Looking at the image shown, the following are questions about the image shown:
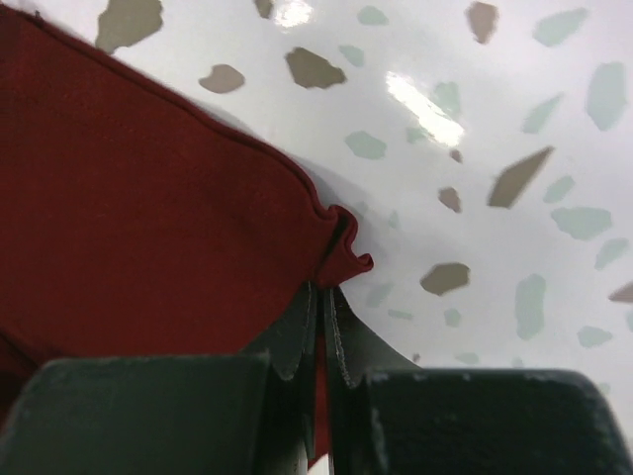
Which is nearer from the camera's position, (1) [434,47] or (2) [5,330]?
(1) [434,47]

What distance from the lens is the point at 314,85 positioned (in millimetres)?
124

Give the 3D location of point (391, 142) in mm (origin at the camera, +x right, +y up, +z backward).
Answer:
(23, 34, -131)

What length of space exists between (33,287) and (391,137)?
153 millimetres

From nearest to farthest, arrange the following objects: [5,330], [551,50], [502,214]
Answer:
1. [551,50]
2. [502,214]
3. [5,330]

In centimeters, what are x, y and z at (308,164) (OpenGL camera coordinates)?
(-0.6, 2.7, -13.5)

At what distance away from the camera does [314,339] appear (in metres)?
0.093

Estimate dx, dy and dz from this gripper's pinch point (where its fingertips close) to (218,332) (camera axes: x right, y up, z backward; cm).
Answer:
(-4.3, -1.9, -1.3)

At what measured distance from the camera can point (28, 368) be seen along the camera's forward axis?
17.6 centimetres

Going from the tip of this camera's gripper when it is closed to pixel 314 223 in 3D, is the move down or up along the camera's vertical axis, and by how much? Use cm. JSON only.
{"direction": "up", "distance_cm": 2.5}

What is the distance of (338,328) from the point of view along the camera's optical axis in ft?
0.317

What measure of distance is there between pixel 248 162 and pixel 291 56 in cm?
3.6

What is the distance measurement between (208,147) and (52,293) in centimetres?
9.3

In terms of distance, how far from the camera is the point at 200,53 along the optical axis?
0.396 ft

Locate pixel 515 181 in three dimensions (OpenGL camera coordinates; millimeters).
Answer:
(67, 22, -136)

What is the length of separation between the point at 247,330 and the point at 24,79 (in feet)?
0.379

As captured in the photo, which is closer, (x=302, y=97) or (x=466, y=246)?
(x=302, y=97)

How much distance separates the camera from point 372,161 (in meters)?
0.134

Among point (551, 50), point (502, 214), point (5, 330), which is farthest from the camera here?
point (5, 330)

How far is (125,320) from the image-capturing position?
16.2cm

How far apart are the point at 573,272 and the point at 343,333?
110 millimetres

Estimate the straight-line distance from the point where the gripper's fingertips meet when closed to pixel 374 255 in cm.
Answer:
2.5

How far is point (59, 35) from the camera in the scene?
11.9cm

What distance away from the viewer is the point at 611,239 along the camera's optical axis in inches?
5.69

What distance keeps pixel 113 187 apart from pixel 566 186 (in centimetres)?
16.1

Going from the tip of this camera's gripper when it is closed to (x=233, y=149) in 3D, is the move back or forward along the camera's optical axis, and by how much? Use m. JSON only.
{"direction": "back", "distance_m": 0.018}

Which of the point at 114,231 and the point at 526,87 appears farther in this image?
the point at 114,231
